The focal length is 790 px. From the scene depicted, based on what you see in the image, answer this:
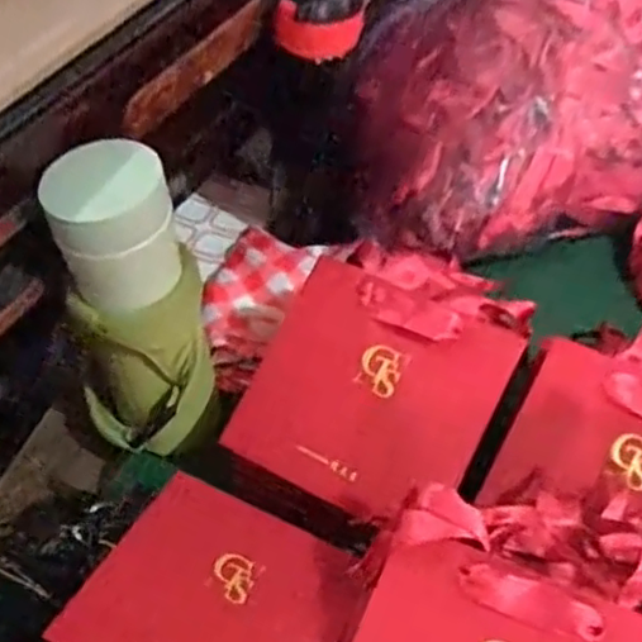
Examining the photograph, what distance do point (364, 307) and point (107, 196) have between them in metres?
0.169

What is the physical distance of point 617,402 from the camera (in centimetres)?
49.9

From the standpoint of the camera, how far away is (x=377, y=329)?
50.0cm

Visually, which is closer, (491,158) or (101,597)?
(101,597)

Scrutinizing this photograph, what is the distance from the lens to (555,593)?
38.2 cm

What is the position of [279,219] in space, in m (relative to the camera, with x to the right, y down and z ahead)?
(-0.039, -0.084, 0.713)

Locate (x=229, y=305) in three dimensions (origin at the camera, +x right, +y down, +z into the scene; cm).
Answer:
(-7.3, -1.0, 62.4)

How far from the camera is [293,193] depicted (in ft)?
2.315

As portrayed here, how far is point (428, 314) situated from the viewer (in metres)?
0.503

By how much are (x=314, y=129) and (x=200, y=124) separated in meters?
0.094

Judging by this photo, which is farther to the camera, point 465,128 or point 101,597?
point 465,128

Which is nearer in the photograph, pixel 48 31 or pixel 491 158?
pixel 48 31

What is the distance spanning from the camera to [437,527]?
1.309 ft

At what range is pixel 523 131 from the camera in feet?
2.055

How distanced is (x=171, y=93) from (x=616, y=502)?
1.200 feet

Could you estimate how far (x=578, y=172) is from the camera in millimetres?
657

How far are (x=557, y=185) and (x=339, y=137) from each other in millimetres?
175

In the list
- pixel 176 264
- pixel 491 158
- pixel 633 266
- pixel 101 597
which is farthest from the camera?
pixel 633 266

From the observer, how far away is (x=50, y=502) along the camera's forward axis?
0.568 metres

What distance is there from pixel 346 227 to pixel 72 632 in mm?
433

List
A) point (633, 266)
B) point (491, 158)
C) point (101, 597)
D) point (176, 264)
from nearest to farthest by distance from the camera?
1. point (101, 597)
2. point (176, 264)
3. point (491, 158)
4. point (633, 266)

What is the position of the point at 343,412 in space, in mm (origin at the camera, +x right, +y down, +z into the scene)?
(13, 58, 493)

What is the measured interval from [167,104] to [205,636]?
330 millimetres
